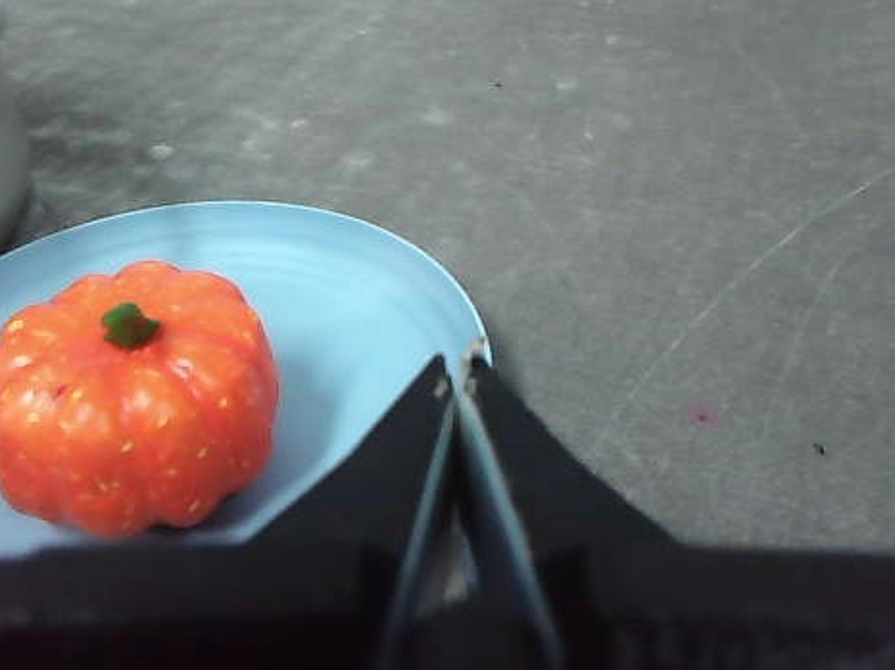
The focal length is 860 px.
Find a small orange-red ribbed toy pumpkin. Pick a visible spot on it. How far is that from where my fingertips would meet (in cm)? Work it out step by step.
Where the fingertips would meet: pixel (456, 377), depth ≈ 13.4 cm
Small orange-red ribbed toy pumpkin: pixel (131, 396), depth ≈ 22.3 cm
Ahead = object depth - fingertip depth = 22.3 - 13.4 = 8.9 cm
Right of the fingertips ≈ -8.4 cm
Down from the fingertips ≈ 2.2 cm
Total distance = √(ahead² + right² + down²) = √(8.9² + (-8.4)² + 2.2²) = 12.4 cm
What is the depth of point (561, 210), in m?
0.400
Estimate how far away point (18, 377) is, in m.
0.226
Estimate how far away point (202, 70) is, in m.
0.527
